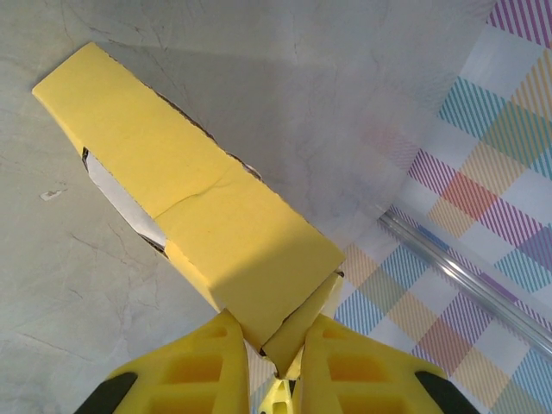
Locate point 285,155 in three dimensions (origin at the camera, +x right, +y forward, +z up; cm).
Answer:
(1.3, 30.5, 4.7)

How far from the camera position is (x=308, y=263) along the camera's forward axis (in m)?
0.090

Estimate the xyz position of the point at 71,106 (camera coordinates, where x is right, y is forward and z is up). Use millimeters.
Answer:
(-71, 120, 36)

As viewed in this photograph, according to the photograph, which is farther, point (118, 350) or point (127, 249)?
point (118, 350)

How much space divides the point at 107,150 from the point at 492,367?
0.901m

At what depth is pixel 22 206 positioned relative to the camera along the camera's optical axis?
0.159 metres

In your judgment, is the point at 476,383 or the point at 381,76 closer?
the point at 381,76

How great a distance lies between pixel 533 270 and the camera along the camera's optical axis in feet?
2.242

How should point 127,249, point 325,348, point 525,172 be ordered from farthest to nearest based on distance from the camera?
1. point 525,172
2. point 127,249
3. point 325,348

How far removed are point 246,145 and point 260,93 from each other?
0.137 feet

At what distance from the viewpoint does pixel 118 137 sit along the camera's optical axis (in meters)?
0.111

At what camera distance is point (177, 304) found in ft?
1.141

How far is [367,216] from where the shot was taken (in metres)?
0.737

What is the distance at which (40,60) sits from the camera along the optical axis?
12.6 cm

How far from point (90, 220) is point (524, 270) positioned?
0.818 m

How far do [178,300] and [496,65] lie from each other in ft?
1.827

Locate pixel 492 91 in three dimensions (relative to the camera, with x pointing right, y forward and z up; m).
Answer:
(0.351, 0.532, 0.185)

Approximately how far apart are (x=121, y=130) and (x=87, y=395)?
0.339 m

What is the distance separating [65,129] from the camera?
12.1 cm

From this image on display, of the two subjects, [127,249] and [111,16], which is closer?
[111,16]

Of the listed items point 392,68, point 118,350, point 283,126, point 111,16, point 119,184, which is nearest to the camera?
point 119,184

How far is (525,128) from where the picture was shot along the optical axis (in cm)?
52.8

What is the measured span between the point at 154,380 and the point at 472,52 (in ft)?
2.058
